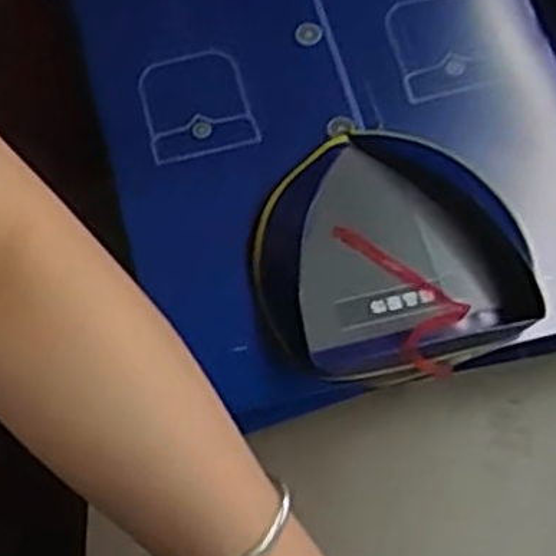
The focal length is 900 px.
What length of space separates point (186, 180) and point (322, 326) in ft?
0.405

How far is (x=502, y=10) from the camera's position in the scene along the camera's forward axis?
1.991 feet

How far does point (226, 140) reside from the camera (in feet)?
1.799

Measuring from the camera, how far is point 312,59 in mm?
582

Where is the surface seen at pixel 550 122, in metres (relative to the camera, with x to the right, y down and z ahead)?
(0.158, -0.090, 0.565)

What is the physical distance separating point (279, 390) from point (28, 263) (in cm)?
21.7

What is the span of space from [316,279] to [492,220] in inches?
4.11

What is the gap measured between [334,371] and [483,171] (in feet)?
0.483

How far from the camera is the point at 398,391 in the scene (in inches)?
22.54

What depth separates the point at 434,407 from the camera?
0.568m

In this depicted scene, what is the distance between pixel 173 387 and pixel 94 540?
17.7 cm

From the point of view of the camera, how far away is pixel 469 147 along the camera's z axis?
1.782 ft

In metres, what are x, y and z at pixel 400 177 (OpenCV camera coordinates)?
(0.069, -0.058, 0.546)

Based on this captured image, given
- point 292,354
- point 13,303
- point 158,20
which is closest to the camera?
point 13,303

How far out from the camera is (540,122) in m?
0.563

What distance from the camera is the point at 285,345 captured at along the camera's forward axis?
49.8 cm

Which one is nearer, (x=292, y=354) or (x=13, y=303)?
(x=13, y=303)

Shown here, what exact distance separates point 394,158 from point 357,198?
0.117ft

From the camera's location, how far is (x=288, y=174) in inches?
21.43

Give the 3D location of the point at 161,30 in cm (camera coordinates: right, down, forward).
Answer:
(-7.5, -15.7, 57.8)

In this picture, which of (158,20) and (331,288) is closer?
(331,288)

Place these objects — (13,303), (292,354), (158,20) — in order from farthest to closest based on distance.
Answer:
(158,20)
(292,354)
(13,303)
